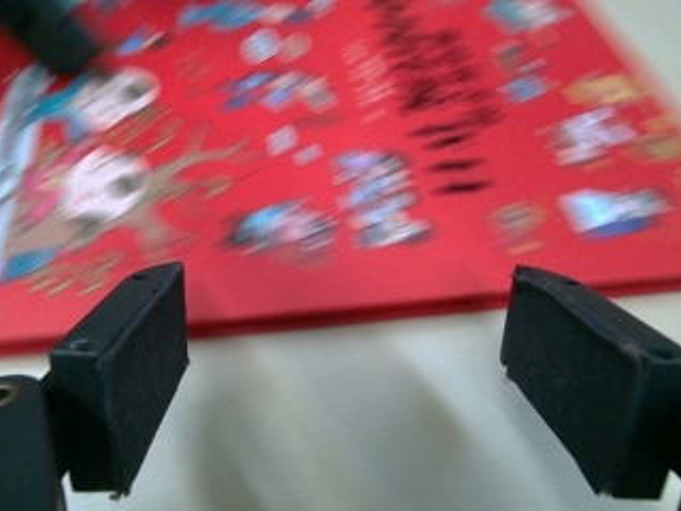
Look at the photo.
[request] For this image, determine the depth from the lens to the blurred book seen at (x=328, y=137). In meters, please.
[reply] roughly 0.15m
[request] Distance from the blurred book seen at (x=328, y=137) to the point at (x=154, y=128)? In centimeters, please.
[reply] roughly 6cm
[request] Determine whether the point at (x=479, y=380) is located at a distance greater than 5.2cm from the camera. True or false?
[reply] true
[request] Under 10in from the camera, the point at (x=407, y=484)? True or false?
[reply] true
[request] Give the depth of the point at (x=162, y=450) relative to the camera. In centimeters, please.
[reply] roughly 10cm
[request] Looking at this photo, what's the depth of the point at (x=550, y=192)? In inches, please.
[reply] roughly 6in
